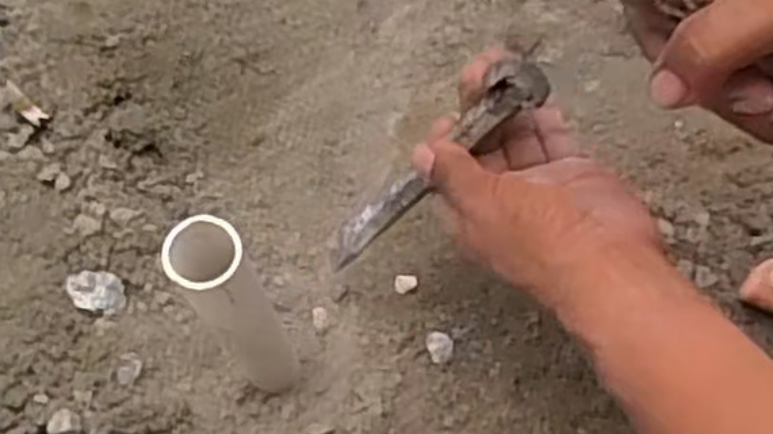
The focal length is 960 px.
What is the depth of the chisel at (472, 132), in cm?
49.7
